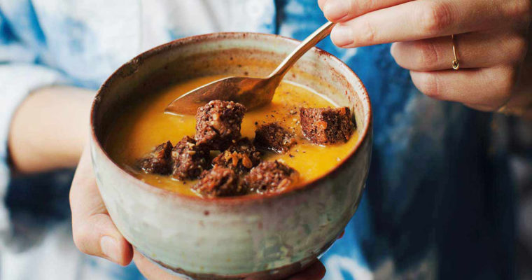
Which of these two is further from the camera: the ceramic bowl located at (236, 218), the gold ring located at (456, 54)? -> gold ring
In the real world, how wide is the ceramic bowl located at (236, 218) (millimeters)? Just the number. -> 109
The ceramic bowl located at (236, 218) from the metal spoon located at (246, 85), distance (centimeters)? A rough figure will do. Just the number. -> 10
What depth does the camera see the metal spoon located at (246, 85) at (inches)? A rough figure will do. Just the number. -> 12
